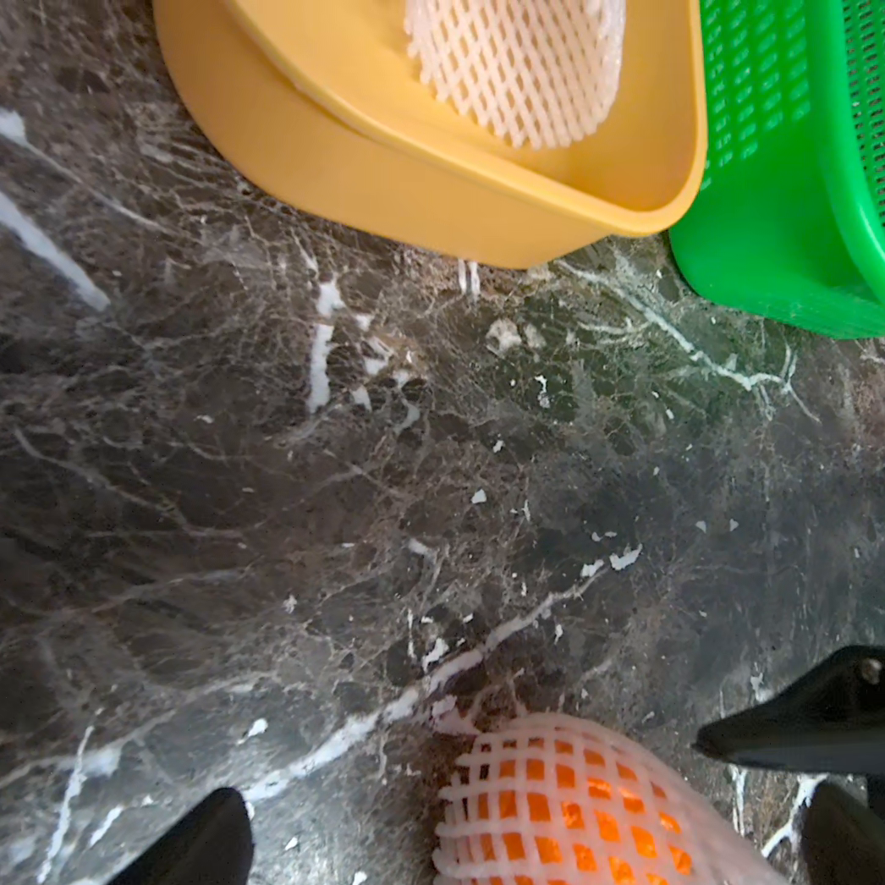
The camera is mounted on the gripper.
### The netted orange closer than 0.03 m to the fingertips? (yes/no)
No

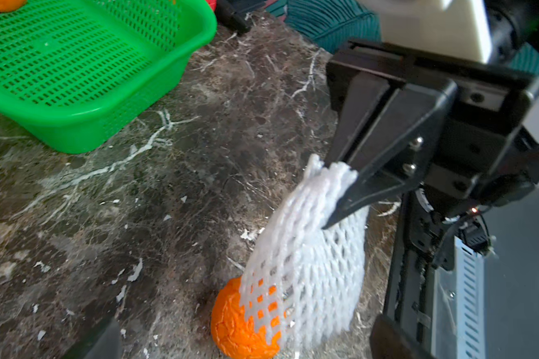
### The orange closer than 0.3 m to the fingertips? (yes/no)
Yes

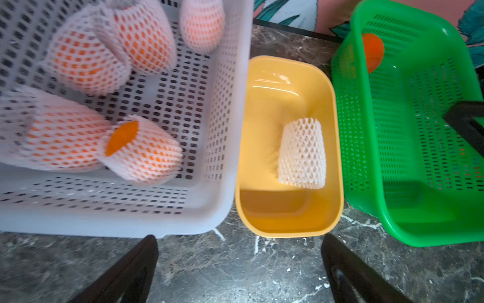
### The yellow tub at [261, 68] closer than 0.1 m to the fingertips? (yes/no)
No

